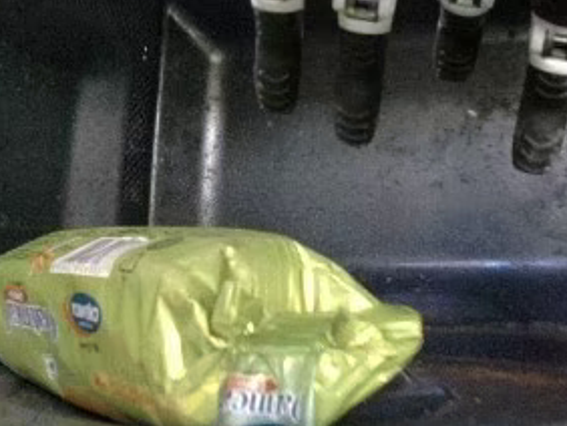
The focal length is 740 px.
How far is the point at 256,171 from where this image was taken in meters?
0.41

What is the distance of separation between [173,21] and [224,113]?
0.06 metres

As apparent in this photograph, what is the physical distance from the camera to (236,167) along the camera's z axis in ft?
1.38

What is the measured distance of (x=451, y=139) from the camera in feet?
1.21

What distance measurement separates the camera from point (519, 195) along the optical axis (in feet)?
1.17

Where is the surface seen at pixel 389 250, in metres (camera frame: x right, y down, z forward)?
(0.054, 0.020, 0.382)

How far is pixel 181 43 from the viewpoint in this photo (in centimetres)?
42.1

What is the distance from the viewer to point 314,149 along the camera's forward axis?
0.40m

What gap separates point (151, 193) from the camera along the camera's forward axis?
16.38 inches

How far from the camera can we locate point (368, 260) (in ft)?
1.26

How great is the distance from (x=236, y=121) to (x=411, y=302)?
14.4 cm

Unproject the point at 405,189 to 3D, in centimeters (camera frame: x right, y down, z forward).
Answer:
(6.3, -1.2, 37.9)

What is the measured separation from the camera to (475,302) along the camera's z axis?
0.35m

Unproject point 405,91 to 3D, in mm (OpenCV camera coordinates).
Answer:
(63, -63, 378)
